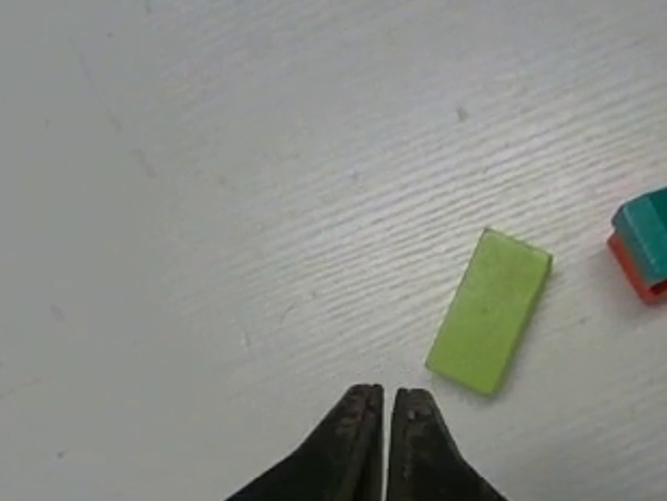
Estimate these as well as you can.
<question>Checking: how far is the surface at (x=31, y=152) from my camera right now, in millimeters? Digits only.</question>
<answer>342</answer>
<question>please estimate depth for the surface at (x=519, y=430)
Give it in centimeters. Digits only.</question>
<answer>28.7</answer>
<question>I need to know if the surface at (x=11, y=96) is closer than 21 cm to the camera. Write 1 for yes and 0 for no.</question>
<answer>0</answer>
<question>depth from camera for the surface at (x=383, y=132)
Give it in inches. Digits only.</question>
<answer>12.3</answer>
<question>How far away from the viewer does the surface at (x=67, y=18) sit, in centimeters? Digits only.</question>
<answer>34.6</answer>
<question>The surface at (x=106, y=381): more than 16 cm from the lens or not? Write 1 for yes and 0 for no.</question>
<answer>1</answer>
